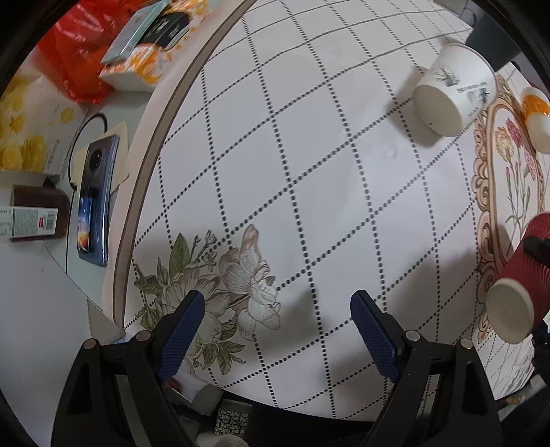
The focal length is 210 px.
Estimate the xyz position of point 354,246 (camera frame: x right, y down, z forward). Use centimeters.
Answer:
(6.1, 1.0, 15.6)

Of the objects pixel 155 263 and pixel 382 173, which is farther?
pixel 155 263

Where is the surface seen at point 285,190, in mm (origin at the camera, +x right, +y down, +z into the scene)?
(7, -33, 162)

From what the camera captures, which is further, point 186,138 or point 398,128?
point 186,138

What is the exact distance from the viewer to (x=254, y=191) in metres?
0.165

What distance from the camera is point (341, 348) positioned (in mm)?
160

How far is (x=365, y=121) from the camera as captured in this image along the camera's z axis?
15.0 cm

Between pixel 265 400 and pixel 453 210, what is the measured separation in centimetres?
26.4

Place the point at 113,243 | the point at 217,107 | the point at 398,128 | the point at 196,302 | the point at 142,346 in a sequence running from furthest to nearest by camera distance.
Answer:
the point at 113,243 → the point at 217,107 → the point at 398,128 → the point at 196,302 → the point at 142,346

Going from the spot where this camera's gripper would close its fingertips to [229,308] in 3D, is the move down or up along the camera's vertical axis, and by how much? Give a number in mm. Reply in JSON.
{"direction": "down", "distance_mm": 31}

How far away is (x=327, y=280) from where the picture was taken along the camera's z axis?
0.524 ft

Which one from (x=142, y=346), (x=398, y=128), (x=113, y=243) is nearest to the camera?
(x=142, y=346)

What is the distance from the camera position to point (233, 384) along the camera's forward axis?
6.84 inches

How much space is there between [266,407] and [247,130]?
0.282 m

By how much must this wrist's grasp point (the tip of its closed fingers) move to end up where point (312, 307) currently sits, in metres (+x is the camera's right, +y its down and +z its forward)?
(0.030, 0.025, 0.031)

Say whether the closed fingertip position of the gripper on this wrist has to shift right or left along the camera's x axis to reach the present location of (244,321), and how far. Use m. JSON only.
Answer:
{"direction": "left", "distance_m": 0.027}

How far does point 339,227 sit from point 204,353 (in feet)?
0.574

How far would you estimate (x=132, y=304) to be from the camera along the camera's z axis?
0.613 feet

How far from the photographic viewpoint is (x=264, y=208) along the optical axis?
164 mm

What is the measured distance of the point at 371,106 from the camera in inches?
5.83

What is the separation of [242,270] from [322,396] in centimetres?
15.4

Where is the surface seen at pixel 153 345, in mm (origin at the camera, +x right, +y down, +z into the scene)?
(-48, 44, 64)

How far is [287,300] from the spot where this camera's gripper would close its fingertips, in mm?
40

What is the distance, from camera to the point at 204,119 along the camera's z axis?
0.554 feet

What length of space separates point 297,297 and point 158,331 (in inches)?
4.48

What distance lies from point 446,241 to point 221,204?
0.201 meters

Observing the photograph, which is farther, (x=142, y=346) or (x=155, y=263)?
(x=155, y=263)
